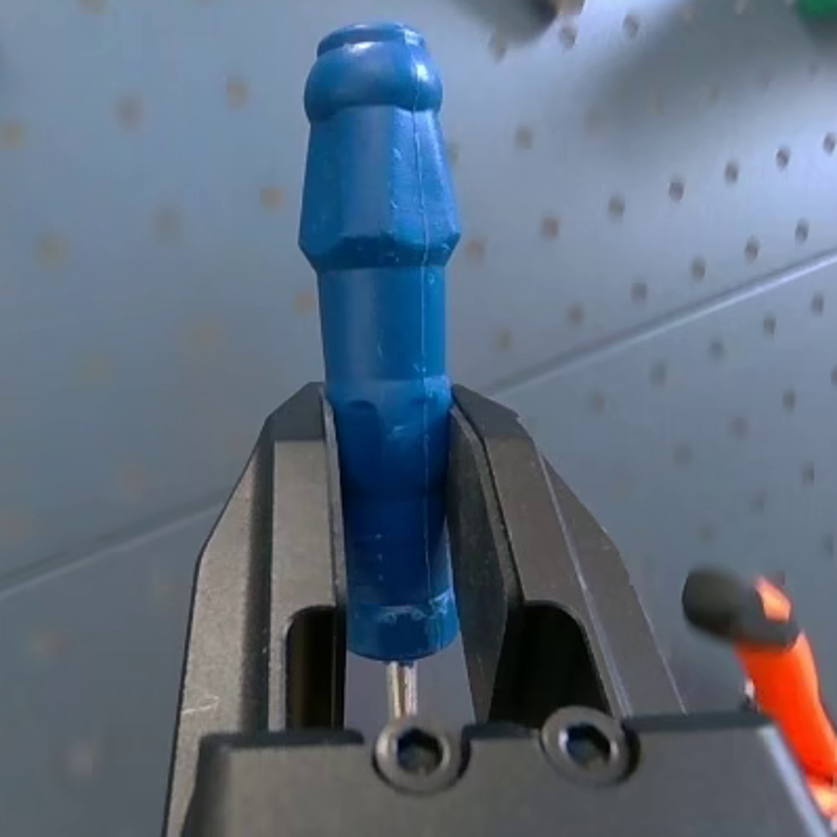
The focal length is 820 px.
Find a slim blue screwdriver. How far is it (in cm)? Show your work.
Location: (387, 322)
Opposite edges: (379, 24), (379, 659)
Apparent size = 659 - 24 = 635 px
Actual size: about 9.3 cm
Distance = focal length * actual size / apparent size = 820 * 9.3 / 635 = 12.0 cm
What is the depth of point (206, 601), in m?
0.084
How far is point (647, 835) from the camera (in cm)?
5.3
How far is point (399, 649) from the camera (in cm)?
12.4
